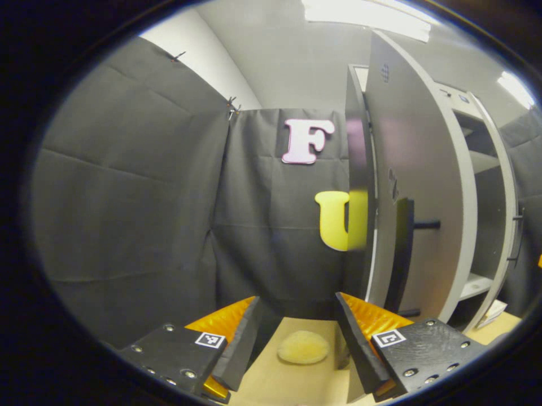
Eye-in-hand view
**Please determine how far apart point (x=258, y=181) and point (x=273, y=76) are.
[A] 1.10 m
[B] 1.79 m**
[A]

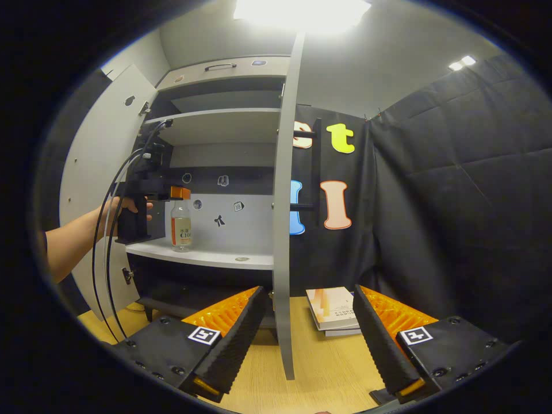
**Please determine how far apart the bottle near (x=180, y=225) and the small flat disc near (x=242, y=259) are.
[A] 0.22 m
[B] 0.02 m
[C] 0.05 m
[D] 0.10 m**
[A]

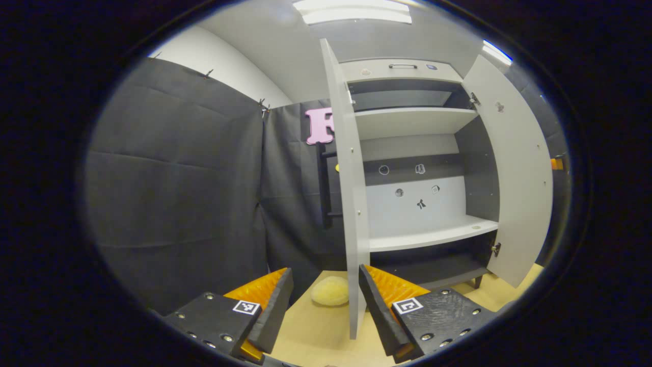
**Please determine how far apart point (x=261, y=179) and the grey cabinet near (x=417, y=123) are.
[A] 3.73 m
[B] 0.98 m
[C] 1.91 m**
[B]

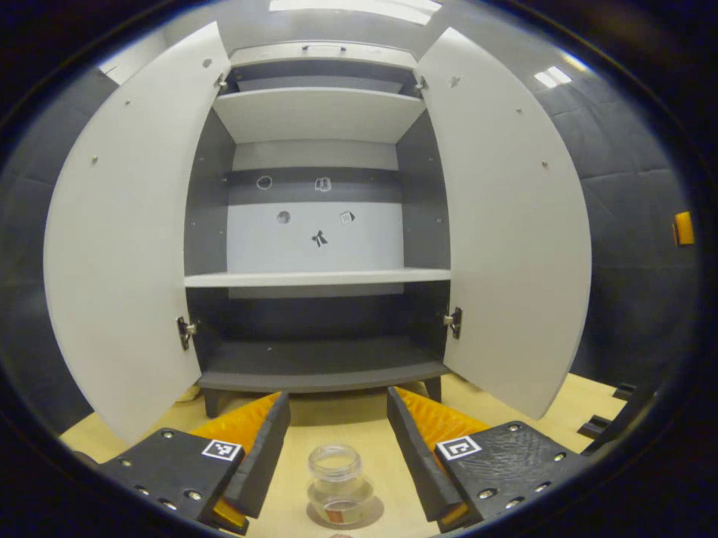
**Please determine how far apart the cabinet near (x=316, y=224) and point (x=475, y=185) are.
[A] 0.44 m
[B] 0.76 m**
[A]

